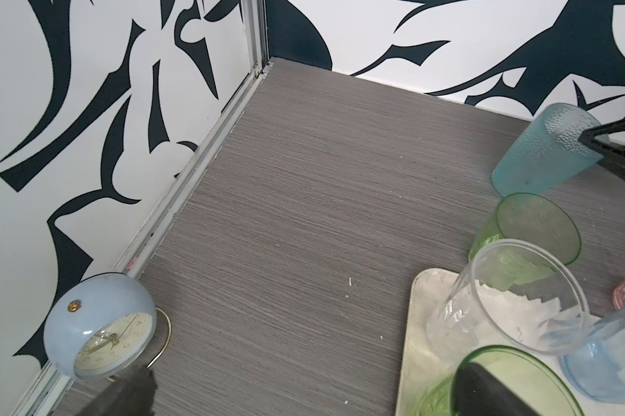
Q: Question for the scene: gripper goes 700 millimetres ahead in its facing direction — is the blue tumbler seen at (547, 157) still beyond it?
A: No.
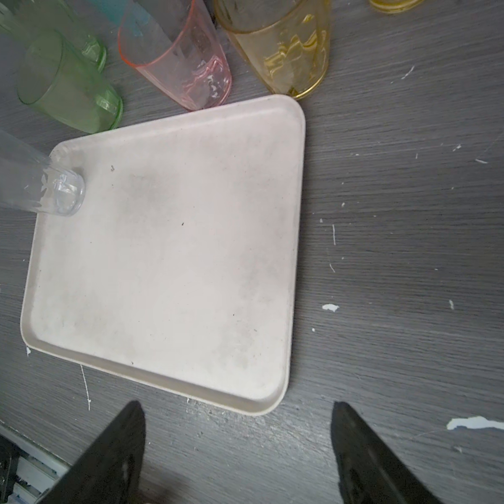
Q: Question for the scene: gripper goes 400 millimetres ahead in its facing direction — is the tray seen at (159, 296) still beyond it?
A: No.
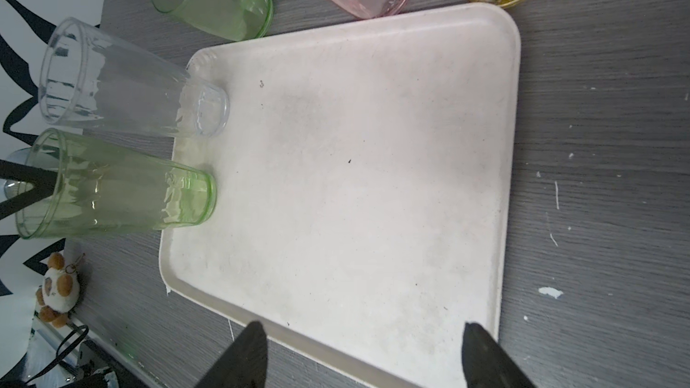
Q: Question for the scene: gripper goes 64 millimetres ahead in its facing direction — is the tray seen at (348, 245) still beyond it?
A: Yes.
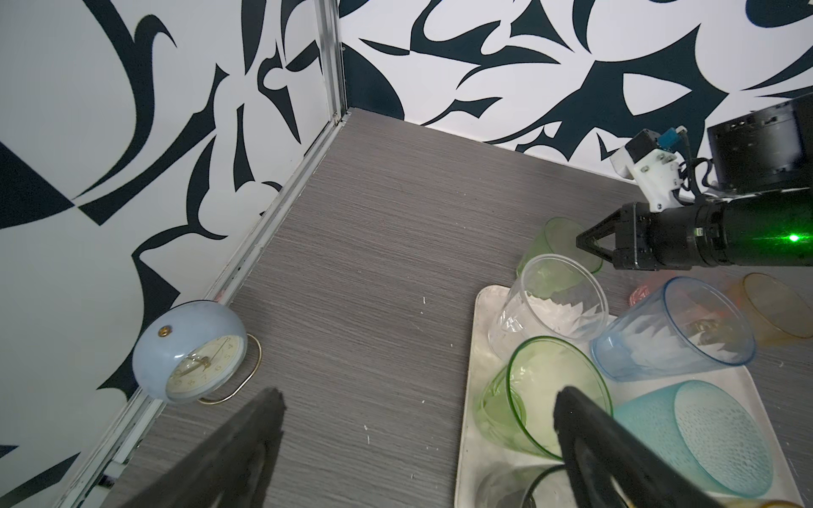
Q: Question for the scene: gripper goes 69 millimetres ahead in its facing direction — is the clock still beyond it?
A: Yes.
